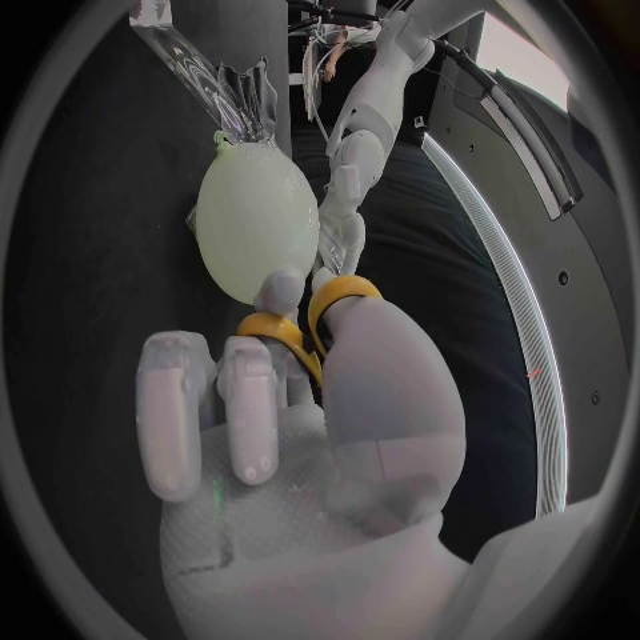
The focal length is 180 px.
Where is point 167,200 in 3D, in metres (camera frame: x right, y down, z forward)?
(-0.160, -0.103, 0.140)

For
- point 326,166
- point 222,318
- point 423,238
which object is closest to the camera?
point 222,318

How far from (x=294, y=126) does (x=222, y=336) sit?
99.27 inches

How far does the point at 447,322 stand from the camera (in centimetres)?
83.0

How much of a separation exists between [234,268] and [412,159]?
2392 mm

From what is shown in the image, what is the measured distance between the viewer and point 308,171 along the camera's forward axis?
1.28 m

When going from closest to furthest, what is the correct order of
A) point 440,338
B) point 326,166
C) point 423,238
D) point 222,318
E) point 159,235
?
1. point 159,235
2. point 222,318
3. point 440,338
4. point 423,238
5. point 326,166

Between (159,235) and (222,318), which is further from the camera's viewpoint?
(222,318)

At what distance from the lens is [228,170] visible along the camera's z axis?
0.14m

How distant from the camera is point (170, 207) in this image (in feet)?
0.48

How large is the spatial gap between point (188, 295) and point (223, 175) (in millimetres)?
128

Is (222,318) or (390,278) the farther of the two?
(390,278)

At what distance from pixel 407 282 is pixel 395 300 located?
14.6 centimetres

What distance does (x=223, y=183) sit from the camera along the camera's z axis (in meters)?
0.14

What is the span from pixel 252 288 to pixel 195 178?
0.15m

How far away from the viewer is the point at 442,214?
1204mm

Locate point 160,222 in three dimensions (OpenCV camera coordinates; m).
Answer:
(-0.161, -0.082, 0.137)

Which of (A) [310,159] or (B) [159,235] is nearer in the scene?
(B) [159,235]

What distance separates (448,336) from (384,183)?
110.6 cm

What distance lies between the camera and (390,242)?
3.293 ft

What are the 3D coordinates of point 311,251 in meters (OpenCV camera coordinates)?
(-0.004, -0.063, 0.203)

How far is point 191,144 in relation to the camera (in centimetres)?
15.1

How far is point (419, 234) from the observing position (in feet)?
3.49
